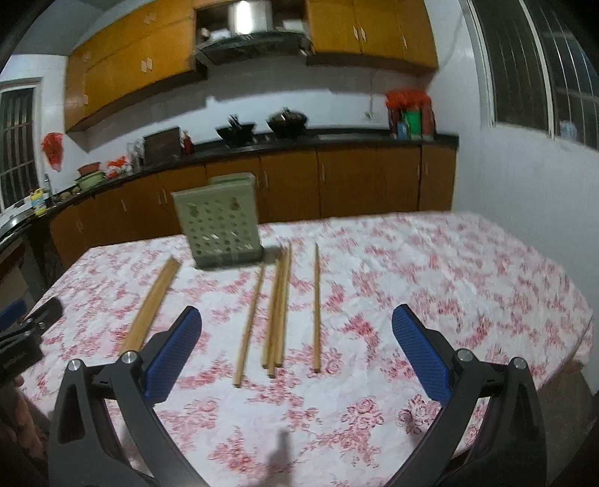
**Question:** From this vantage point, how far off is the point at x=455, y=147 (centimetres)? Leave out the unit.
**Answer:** 141.9

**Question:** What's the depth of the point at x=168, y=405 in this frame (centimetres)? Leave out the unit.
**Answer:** 16.1

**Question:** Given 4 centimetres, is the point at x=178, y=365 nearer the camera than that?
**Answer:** no

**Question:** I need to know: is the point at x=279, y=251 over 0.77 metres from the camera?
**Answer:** no

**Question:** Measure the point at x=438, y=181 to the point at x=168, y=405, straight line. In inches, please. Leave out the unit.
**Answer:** 78.2

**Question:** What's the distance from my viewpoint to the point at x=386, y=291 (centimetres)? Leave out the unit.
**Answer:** 30.3

